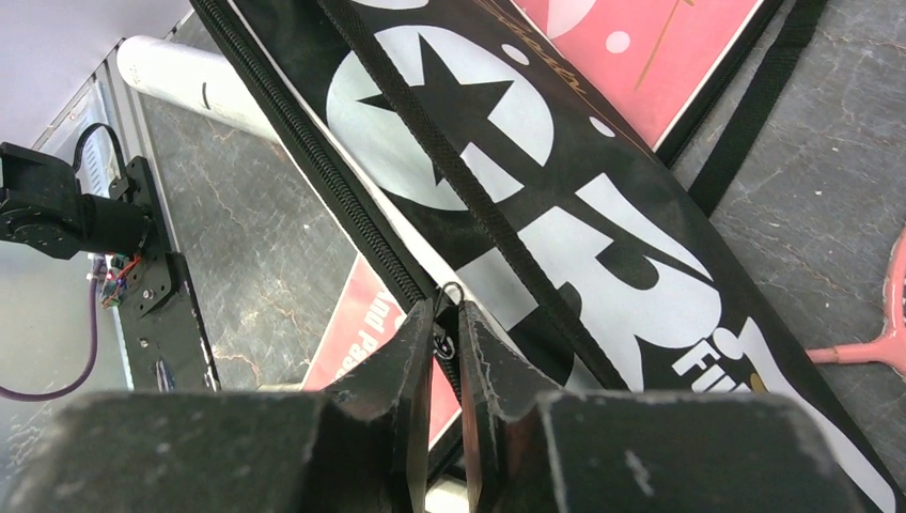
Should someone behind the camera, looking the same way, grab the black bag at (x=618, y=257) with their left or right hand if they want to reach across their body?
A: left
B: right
A
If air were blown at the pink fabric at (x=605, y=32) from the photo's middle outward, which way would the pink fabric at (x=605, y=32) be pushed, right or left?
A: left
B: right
B
